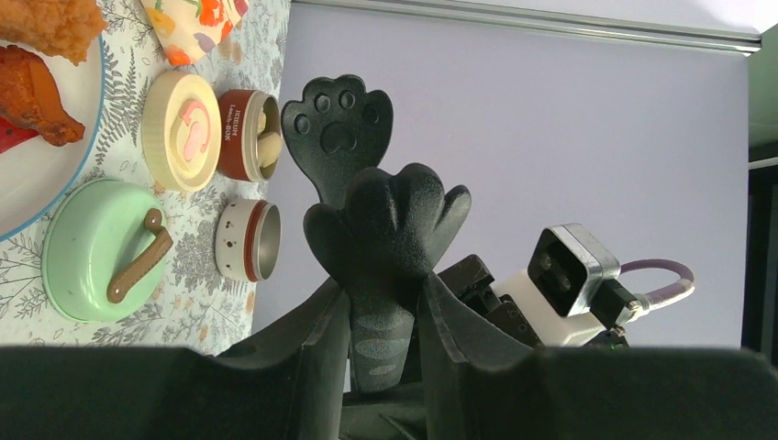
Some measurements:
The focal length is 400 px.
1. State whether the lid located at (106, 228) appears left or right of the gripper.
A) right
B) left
B)
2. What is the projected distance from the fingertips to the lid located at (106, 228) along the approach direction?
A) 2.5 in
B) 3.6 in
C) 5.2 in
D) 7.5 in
B)
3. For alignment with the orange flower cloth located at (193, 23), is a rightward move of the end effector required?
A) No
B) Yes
A)
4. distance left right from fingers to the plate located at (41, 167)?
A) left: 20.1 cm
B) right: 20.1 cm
A)
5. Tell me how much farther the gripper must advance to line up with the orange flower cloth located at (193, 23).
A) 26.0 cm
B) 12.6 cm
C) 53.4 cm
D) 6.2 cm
A)
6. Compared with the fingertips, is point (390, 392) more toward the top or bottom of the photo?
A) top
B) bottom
B)
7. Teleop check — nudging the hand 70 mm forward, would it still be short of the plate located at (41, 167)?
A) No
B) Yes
B)
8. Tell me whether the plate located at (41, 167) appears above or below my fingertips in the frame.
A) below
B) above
B)
